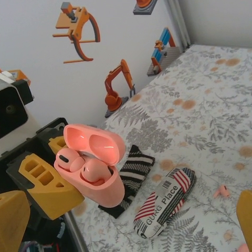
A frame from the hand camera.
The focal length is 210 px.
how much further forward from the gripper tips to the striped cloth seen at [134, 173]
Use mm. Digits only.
328
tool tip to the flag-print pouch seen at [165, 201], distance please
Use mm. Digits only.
323
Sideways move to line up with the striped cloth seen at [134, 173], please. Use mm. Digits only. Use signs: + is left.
-5
